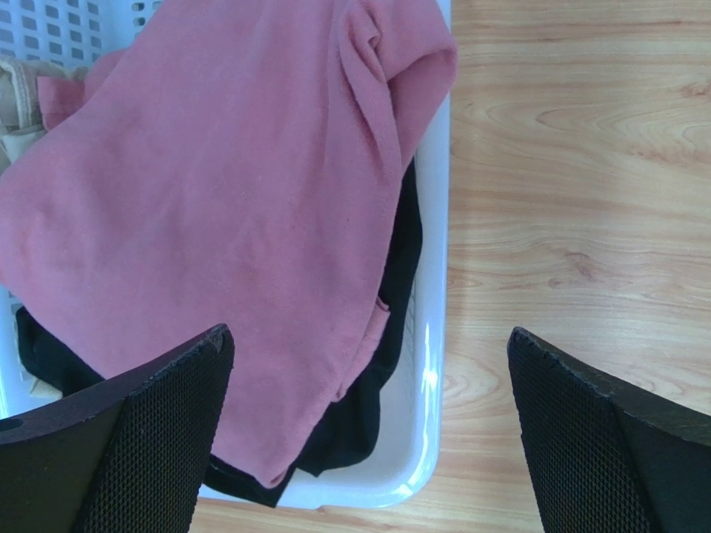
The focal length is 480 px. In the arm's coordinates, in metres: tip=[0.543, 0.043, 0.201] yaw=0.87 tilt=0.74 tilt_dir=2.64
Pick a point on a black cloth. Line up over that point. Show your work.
Black cloth: pixel (339, 445)
Where the gripper would land: (397, 290)
Gap right in the picture ~ -0.029 m
Gap up in the picture ~ -0.083 m
Picture right, in the arm's axes = (cos(yaw), sin(yaw)) = (cos(0.87), sin(0.87)) = (0.645, 0.764)
Picture up, in the arm's axes = (-sin(yaw), cos(yaw)) = (-0.764, 0.645)
Move = gap right * picture right + gap up * picture up = -0.029 * (0.645, 0.764) + (-0.083) * (-0.764, 0.645) = (0.045, -0.076) m
Target = tip + move = (0.543, 0.043) + (0.045, -0.076) = (0.588, -0.033) m
Length of the move = sqrt(0.045**2 + (-0.076)**2) = 0.088 m
Lined up before moving (within 0.02 m)? 0.088 >= 0.02, so no
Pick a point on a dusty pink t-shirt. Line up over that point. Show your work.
Dusty pink t-shirt: pixel (191, 212)
Where the gripper would land: (397, 290)
Gap right in the picture ~ -0.098 m
Gap up in the picture ~ 0.034 m
Picture right, in the arm's axes = (cos(yaw), sin(yaw)) = (cos(0.87), sin(0.87)) = (0.645, 0.764)
Picture up, in the arm's axes = (-sin(yaw), cos(yaw)) = (-0.764, 0.645)
Move = gap right * picture right + gap up * picture up = -0.098 * (0.645, 0.764) + 0.034 * (-0.764, 0.645) = (-0.089, -0.053) m
Target = tip + move = (0.543, 0.043) + (-0.089, -0.053) = (0.454, -0.010) m
Length of the move = sqrt((-0.089)**2 + (-0.053)**2) = 0.104 m
Lined up before moving (within 0.02 m)? 0.104 >= 0.02, so no
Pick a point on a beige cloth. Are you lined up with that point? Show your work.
Beige cloth: pixel (0, 115)
Where the gripper would land: (397, 290)
Gap right in the picture ~ -0.221 m
Gap up in the picture ~ 0.084 m
Picture right, in the arm's axes = (cos(yaw), sin(yaw)) = (cos(0.87), sin(0.87)) = (0.645, 0.764)
Picture up, in the arm's axes = (-sin(yaw), cos(yaw)) = (-0.764, 0.645)
Move = gap right * picture right + gap up * picture up = -0.221 * (0.645, 0.764) + 0.084 * (-0.764, 0.645) = (-0.207, -0.115) m
Target = tip + move = (0.543, 0.043) + (-0.207, -0.115) = (0.336, -0.072) m
Length of the move = sqrt((-0.207)**2 + (-0.115)**2) = 0.237 m
Lined up (within 0.02 m)? 0.237 >= 0.02, so no
